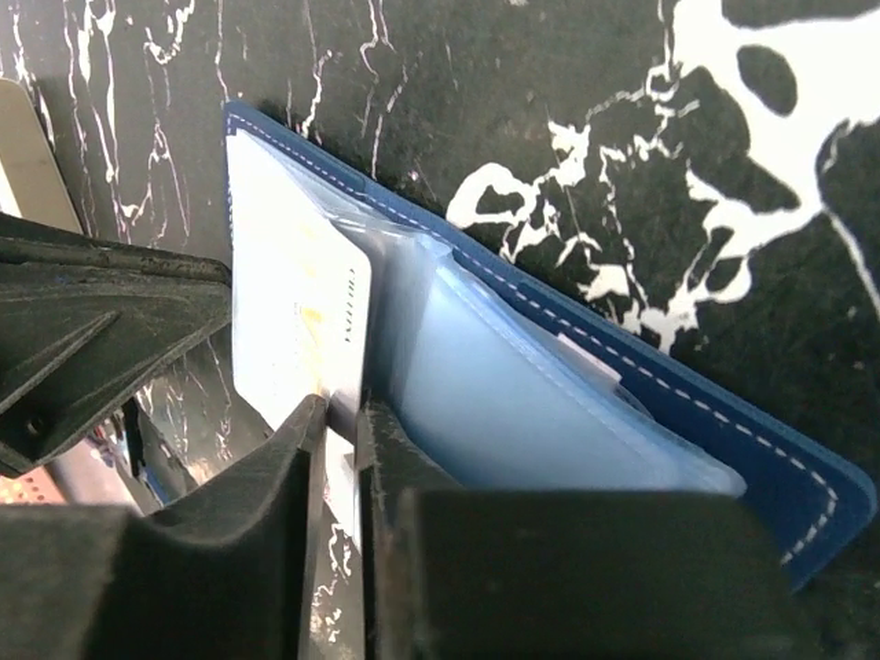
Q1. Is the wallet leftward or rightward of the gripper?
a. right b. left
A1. a

